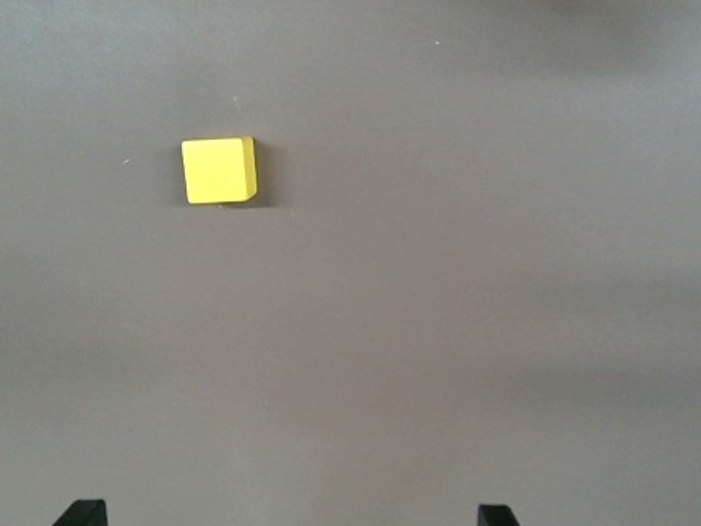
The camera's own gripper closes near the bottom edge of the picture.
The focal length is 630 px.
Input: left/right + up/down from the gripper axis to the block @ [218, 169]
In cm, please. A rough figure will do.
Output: 8cm to the left, then 12cm up
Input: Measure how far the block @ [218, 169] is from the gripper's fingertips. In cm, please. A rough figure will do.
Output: around 39cm
